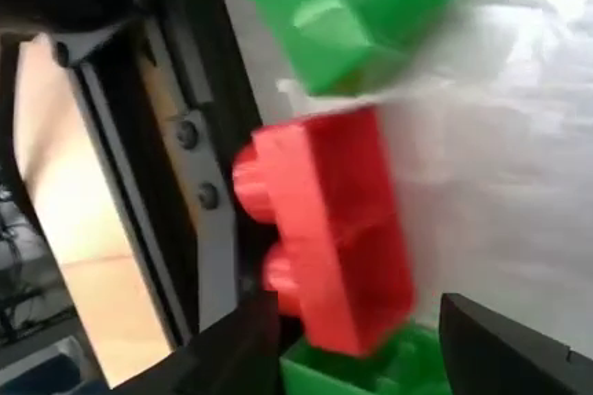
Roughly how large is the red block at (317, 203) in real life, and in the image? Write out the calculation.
Actual size ≈ 6.5 cm
Edge pixels: (299, 118), (349, 354)
Apparent size = √((349 − 299)² + (354 − 118)²) = 241 px
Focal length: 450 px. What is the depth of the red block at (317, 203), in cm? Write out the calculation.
Depth = focal length × actual size ÷ apparent size = 450 × 6.5 ÷ 241 = 12.1 cm
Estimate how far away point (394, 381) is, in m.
0.127
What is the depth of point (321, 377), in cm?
13.1
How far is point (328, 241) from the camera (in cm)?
11.7
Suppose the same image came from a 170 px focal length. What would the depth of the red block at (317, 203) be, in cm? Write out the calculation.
Depth = focal length × actual size ÷ apparent size = 170 × 6.5 ÷ 241 = 4.6 cm
